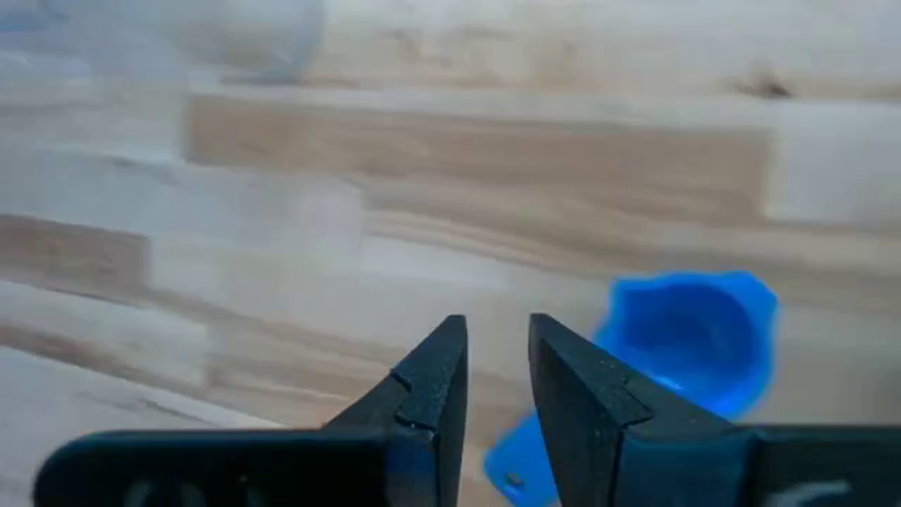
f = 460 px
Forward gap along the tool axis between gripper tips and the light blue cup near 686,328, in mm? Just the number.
51
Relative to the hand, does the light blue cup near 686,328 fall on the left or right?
right
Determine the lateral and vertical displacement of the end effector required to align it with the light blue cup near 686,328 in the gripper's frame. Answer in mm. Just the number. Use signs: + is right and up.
[73, -28]
